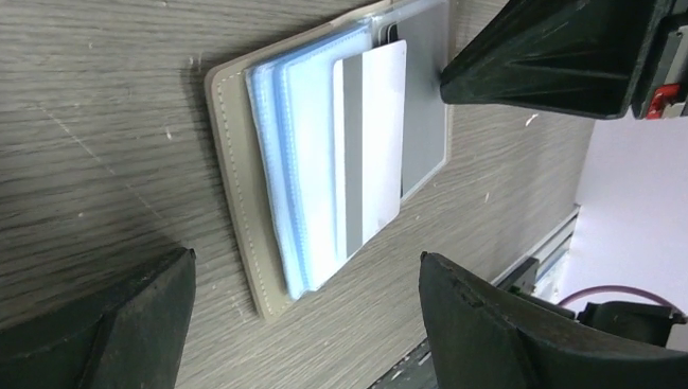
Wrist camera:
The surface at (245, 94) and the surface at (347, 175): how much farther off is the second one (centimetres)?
4.0 centimeters
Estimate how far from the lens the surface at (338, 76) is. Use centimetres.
16.6 centimeters
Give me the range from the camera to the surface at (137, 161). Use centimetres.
12.5 centimeters
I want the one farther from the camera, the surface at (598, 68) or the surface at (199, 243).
The surface at (598, 68)
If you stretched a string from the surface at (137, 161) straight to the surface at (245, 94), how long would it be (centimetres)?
4.1 centimeters
